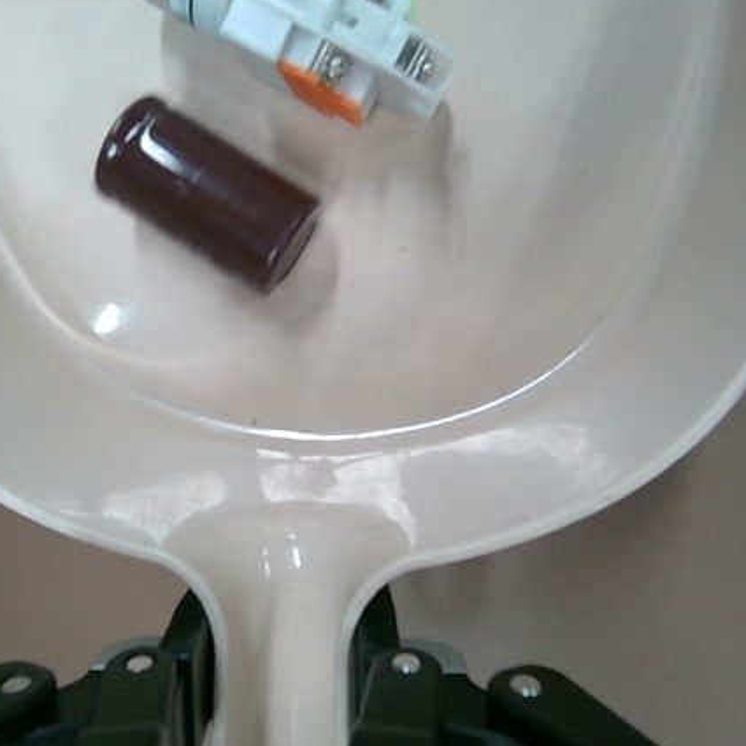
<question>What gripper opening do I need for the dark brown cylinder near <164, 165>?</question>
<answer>3.0 centimetres</answer>
